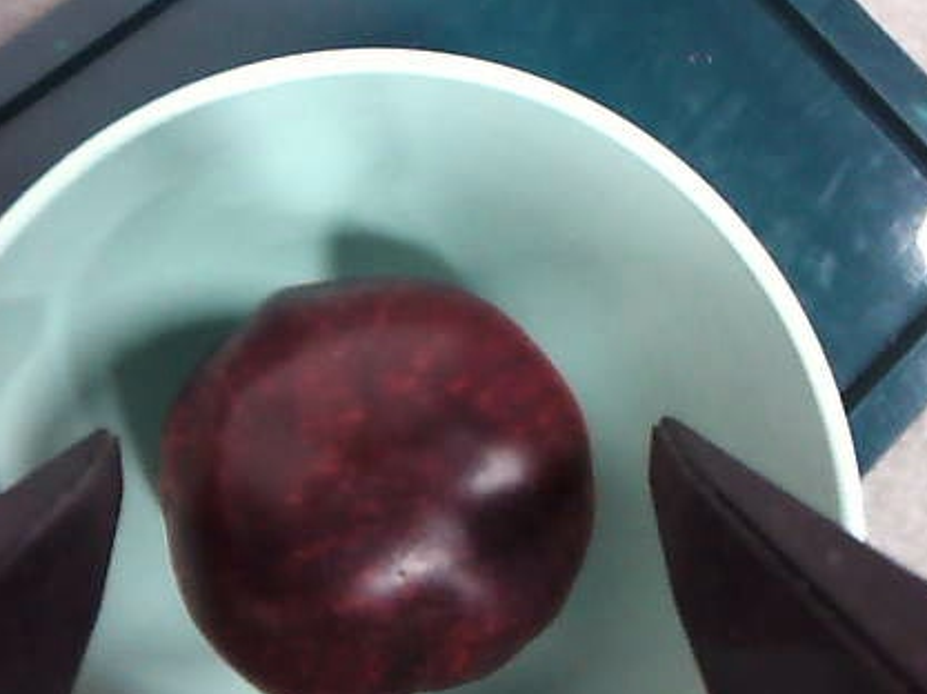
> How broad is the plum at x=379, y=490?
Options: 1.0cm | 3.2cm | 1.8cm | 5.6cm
5.6cm
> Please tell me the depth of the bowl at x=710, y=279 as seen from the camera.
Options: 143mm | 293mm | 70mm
143mm
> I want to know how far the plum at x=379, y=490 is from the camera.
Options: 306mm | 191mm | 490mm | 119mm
119mm
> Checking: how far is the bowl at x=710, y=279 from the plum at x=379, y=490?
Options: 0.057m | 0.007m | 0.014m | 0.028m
0.057m
